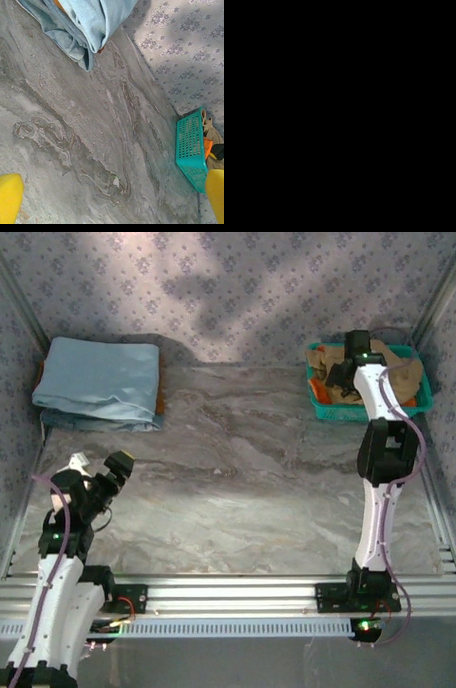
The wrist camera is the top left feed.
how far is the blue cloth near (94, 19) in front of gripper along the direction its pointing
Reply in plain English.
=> Roughly 23.2 centimeters ahead of the tips.
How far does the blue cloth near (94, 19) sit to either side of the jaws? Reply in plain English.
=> Roughly 2.7 centimeters left.
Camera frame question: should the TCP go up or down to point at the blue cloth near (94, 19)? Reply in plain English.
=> Go up to aim at the blue cloth near (94, 19).
